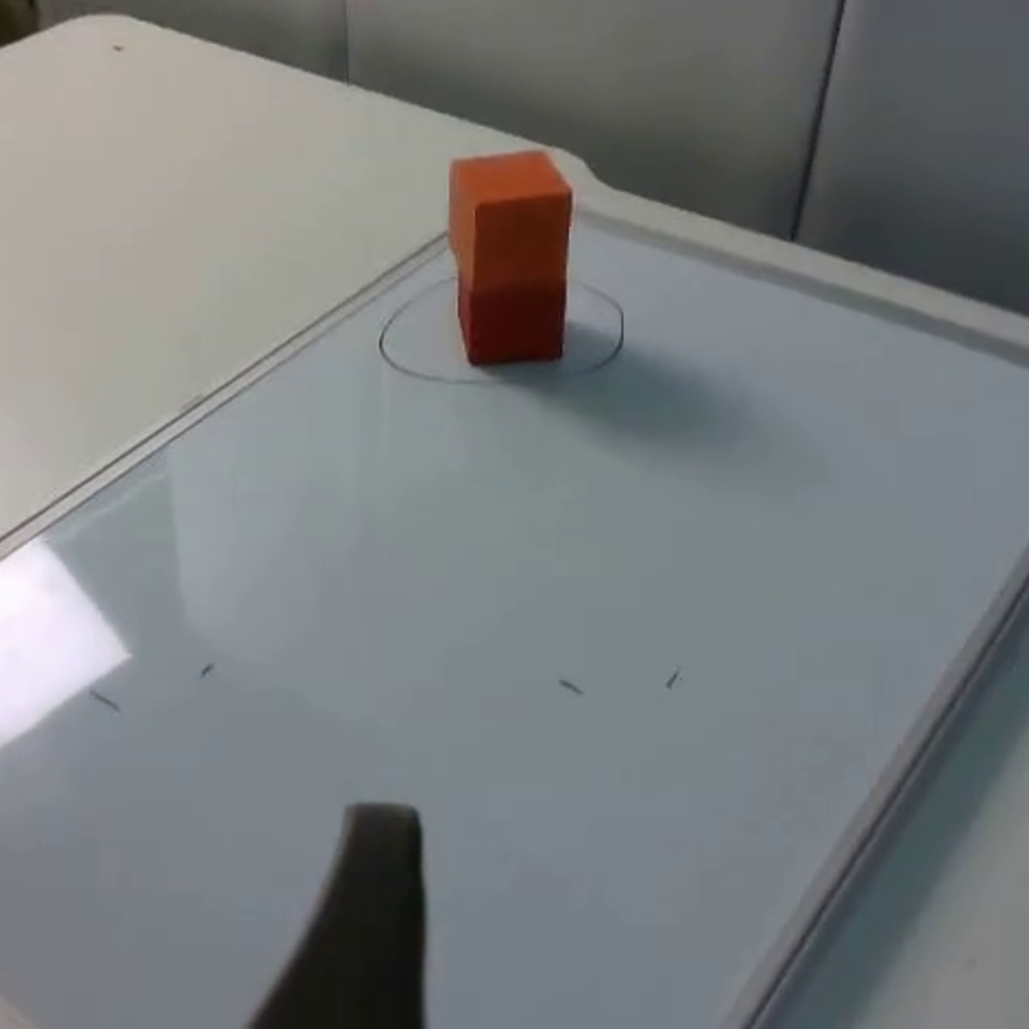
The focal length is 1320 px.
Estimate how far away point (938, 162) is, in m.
0.795
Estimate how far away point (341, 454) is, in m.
0.659
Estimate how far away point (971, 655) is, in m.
0.546
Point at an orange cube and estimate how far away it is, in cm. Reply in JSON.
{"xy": [509, 208], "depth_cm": 64.2}
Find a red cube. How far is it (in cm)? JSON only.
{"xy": [513, 315], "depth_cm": 68.5}
